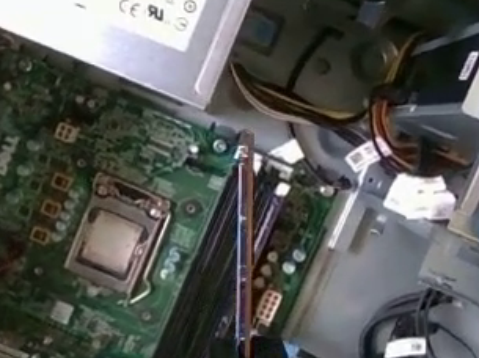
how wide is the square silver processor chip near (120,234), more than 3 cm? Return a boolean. true
